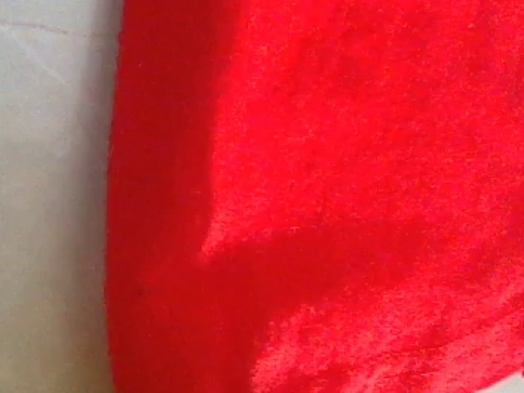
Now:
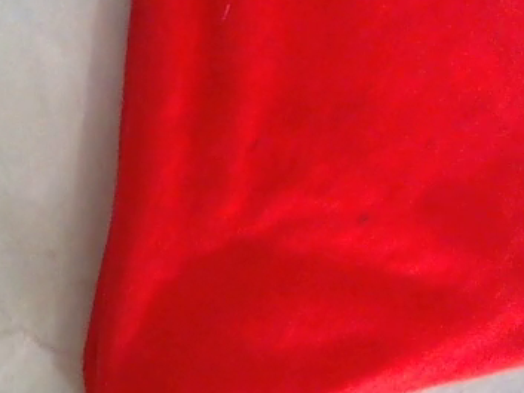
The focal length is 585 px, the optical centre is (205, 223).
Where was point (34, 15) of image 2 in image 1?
out of view
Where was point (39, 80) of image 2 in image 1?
out of view
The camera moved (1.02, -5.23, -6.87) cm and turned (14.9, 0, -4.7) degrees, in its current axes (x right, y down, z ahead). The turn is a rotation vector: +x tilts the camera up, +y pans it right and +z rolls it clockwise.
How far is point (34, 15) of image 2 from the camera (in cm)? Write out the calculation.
Same point in image 1: out of view, so can't triangulate
Depth ≈ 11.5 cm
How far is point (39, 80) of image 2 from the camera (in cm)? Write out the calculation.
Same point in image 1: out of view, so can't triangulate
Depth ≈ 11.8 cm
